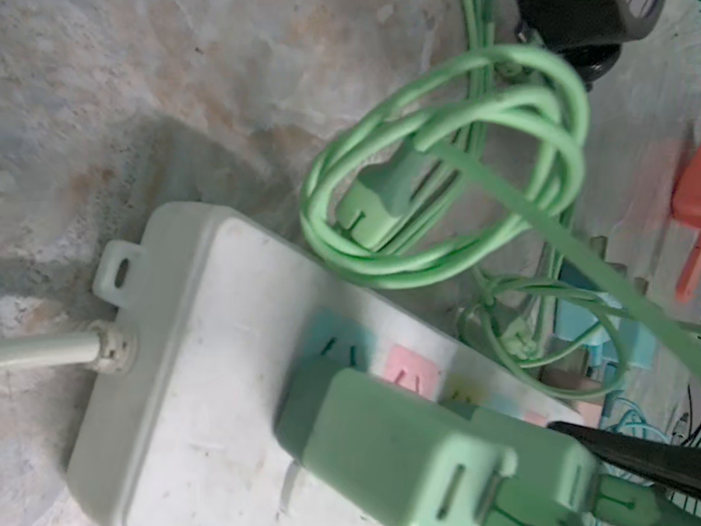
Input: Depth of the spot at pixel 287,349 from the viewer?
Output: 150 millimetres.
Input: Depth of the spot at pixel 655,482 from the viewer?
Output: 203 millimetres.
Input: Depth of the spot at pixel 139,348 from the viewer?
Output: 125 millimetres.
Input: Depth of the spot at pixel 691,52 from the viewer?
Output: 567 millimetres.
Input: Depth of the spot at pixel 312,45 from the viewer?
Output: 189 millimetres.
